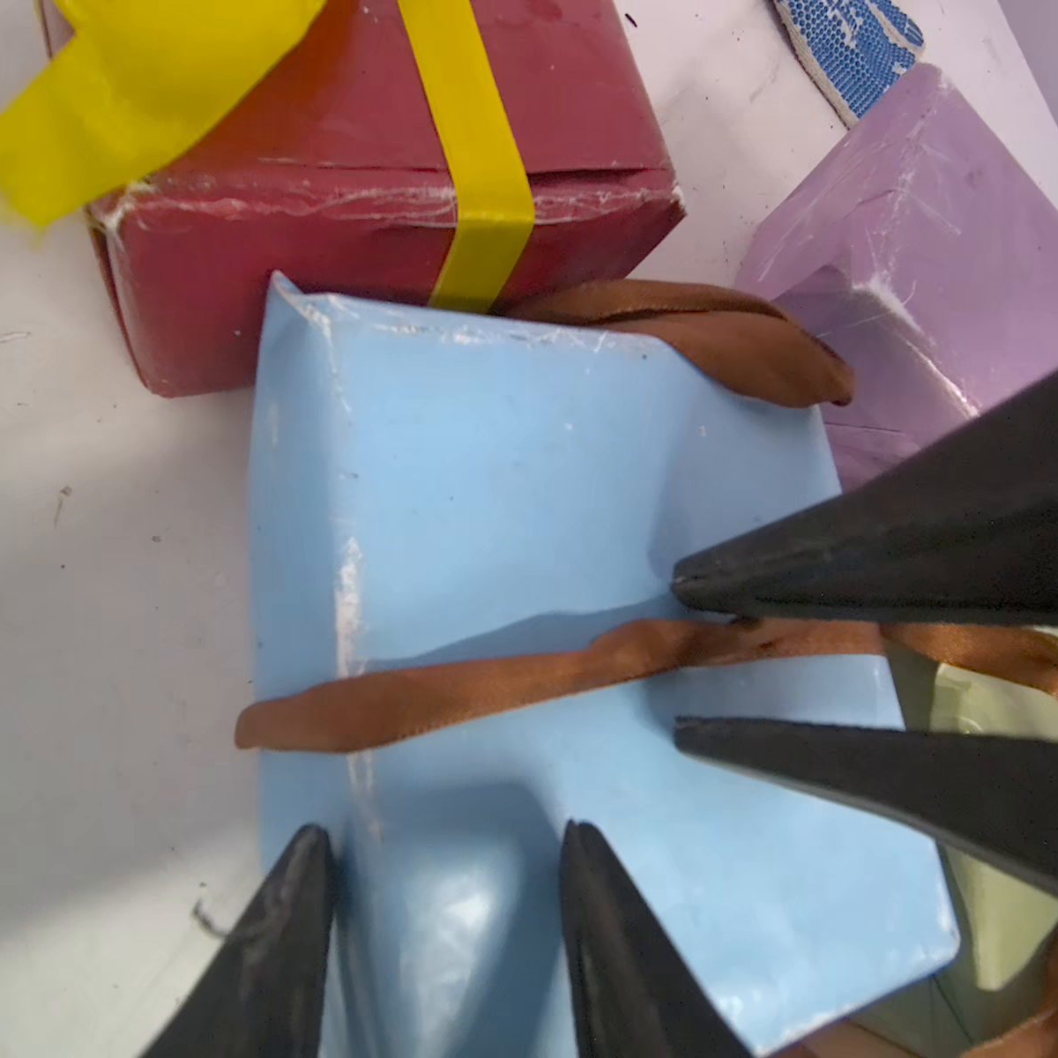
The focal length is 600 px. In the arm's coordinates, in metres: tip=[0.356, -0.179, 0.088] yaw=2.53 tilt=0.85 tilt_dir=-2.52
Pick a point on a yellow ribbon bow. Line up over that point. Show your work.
Yellow ribbon bow: pixel (136, 100)
Going straight down, the gripper lands at: (455, 858)
Gap right in the picture ~ -0.059 m
Gap up in the picture ~ 0.103 m
Picture right, in the arm's axes = (cos(yaw), sin(yaw)) = (cos(2.53), sin(2.53)) = (-0.819, 0.574)
Picture up, in the arm's axes = (-sin(yaw), cos(yaw)) = (-0.574, -0.819)
Move = gap right * picture right + gap up * picture up = -0.059 * (-0.819, 0.574) + 0.103 * (-0.574, -0.819) = (-0.011, -0.118) m
Goal = tip + move = (0.356, -0.179) + (-0.011, -0.118) = (0.345, -0.297) m
Length of the move = sqrt((-0.011)**2 + (-0.118)**2) = 0.119 m
Lined up before the move (within 0.02 m)? 0.119 >= 0.02, so no
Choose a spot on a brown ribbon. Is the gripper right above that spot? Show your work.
Brown ribbon: pixel (446, 696)
Going straight down, the gripper lands at: (455, 858)
Gap right in the picture ~ -0.005 m
Gap up in the picture ~ 0.022 m
Picture right, in the arm's axes = (cos(yaw), sin(yaw)) = (cos(2.53), sin(2.53)) = (-0.819, 0.574)
Picture up, in the arm's axes = (-sin(yaw), cos(yaw)) = (-0.574, -0.819)
Move = gap right * picture right + gap up * picture up = -0.005 * (-0.819, 0.574) + 0.022 * (-0.574, -0.819) = (-0.009, -0.021) m
Goal = tip + move = (0.356, -0.179) + (-0.009, -0.021) = (0.347, -0.200) m
Length of the move = sqrt((-0.009)**2 + (-0.021)**2) = 0.023 m
Lined up (within 0.02 m)? 0.023 >= 0.02, so no
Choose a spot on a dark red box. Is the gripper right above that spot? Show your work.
Dark red box: pixel (355, 183)
Going straight down, the gripper lands at: (455, 858)
Gap right in the picture ~ -0.024 m
Gap up in the picture ~ 0.110 m
Picture right, in the arm's axes = (cos(yaw), sin(yaw)) = (cos(2.53), sin(2.53)) = (-0.819, 0.574)
Picture up, in the arm's axes = (-sin(yaw), cos(yaw)) = (-0.574, -0.819)
Move = gap right * picture right + gap up * picture up = -0.024 * (-0.819, 0.574) + 0.110 * (-0.574, -0.819) = (-0.043, -0.104) m
Goal = tip + move = (0.356, -0.179) + (-0.043, -0.104) = (0.313, -0.283) m
Length of the move = sqrt((-0.043)**2 + (-0.104)**2) = 0.113 m
Lined up (within 0.02 m)? 0.113 >= 0.02, so no
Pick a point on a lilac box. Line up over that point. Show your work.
Lilac box: pixel (923, 239)
Going straight down, the gripper lands at: (455, 858)
Gap right in the picture ~ 0.152 m
Gap up in the picture ~ 0.154 m
Picture right, in the arm's axes = (cos(yaw), sin(yaw)) = (cos(2.53), sin(2.53)) = (-0.819, 0.574)
Picture up, in the arm's axes = (-sin(yaw), cos(yaw)) = (-0.574, -0.819)
Move = gap right * picture right + gap up * picture up = 0.152 * (-0.819, 0.574) + 0.154 * (-0.574, -0.819) = (-0.213, -0.039) m
Goal = tip + move = (0.356, -0.179) + (-0.213, -0.039) = (0.143, -0.218) m
Length of the move = sqrt((-0.213)**2 + (-0.039)**2) = 0.217 m
Lined up before the move (within 0.02 m)? 0.217 >= 0.02, so no
